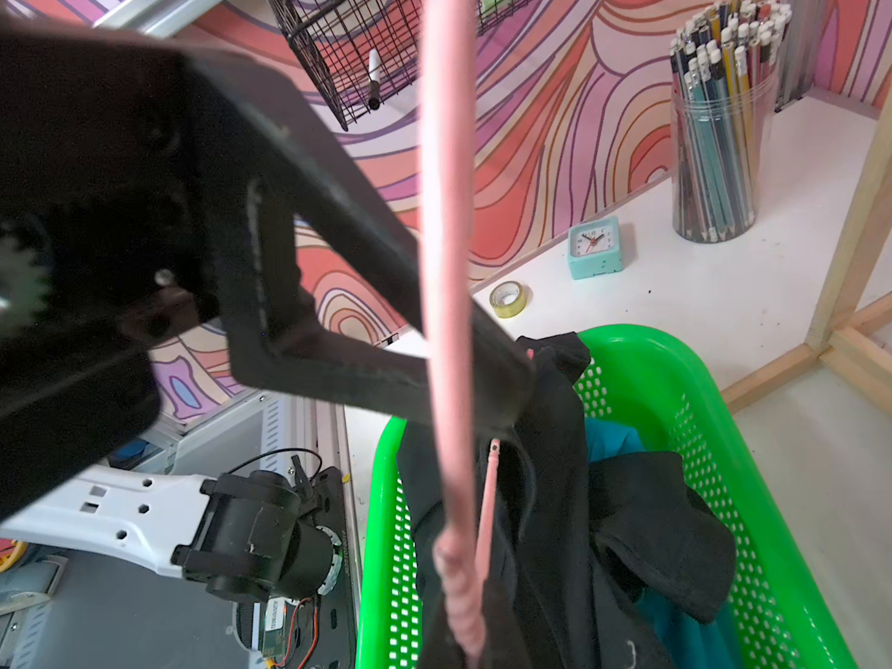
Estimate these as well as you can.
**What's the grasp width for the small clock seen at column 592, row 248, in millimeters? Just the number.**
62

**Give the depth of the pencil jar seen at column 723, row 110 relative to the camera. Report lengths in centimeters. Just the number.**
35.6

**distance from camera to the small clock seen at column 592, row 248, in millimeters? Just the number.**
488

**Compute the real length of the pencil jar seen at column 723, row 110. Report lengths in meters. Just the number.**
0.162

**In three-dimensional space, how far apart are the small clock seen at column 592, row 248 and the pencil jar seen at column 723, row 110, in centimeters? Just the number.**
17.1

